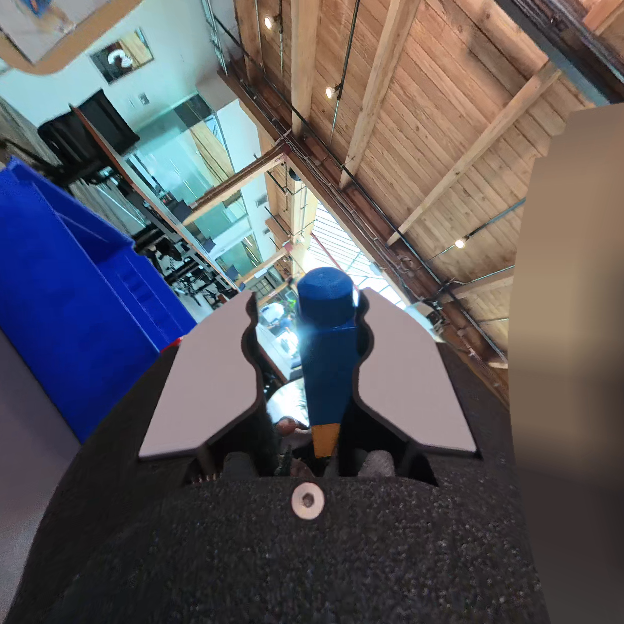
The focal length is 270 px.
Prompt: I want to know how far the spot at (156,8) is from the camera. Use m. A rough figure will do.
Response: 3.6

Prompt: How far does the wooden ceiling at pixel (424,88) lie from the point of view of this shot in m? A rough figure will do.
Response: 2.7

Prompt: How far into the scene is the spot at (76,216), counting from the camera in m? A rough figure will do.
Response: 0.4

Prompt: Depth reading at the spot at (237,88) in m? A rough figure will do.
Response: 4.8

